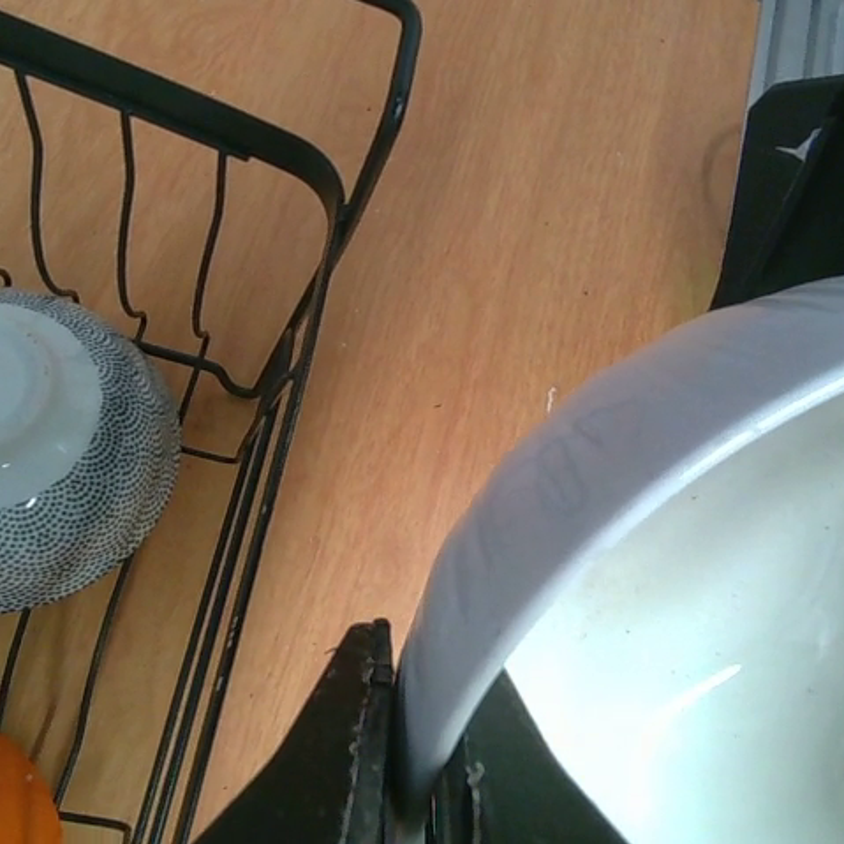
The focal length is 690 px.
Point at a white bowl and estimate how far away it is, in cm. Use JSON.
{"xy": [18, 436], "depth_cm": 20.0}
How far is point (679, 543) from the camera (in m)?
0.10
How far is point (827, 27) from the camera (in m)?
0.50
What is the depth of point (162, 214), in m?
0.32
